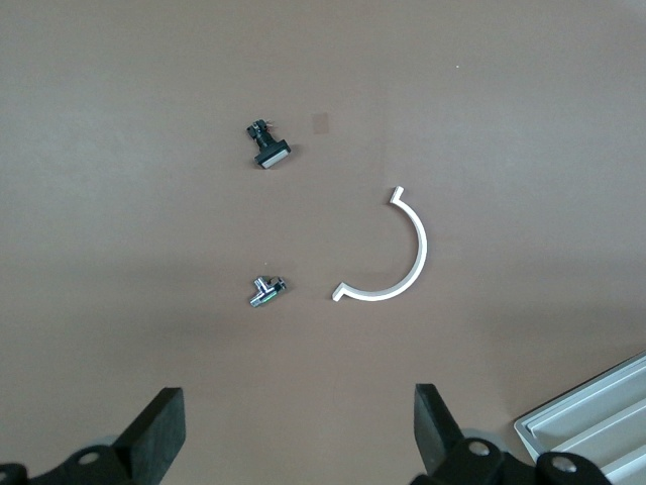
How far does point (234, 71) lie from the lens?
567 millimetres

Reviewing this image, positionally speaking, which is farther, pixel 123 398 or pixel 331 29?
pixel 123 398

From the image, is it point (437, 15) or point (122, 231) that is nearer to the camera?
point (437, 15)

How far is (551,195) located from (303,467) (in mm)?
586

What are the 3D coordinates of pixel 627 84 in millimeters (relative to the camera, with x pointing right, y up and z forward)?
(443, 239, 571)

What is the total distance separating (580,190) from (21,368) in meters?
0.918

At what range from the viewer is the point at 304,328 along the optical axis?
614 mm

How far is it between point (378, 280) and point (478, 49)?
370 mm

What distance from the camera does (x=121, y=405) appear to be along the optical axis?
0.629 m

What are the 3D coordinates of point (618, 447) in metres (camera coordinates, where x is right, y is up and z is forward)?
(0.386, -0.264, 0.514)

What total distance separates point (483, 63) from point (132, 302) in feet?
2.106

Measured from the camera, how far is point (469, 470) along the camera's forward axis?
0.096 meters

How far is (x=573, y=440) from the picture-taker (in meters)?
0.544

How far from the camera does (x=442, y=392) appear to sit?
628 mm

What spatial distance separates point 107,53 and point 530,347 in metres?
0.782

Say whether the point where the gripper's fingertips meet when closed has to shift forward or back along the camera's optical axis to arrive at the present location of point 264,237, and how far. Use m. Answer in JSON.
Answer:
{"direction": "forward", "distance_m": 0.433}

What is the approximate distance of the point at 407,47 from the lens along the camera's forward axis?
1.851 feet

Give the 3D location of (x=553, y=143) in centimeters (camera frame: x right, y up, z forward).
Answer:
(34.1, 15.4, 58.1)

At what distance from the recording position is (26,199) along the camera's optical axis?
0.588 m

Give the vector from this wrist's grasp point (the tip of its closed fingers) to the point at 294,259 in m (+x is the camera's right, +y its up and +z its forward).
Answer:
(-0.039, 0.043, 0.437)

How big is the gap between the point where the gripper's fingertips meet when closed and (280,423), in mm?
525

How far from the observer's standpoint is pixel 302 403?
63.0 centimetres

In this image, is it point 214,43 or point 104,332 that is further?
point 104,332

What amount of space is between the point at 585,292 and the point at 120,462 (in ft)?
2.244

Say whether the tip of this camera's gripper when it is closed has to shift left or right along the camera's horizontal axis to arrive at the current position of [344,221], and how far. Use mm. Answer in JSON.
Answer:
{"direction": "right", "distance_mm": 38}
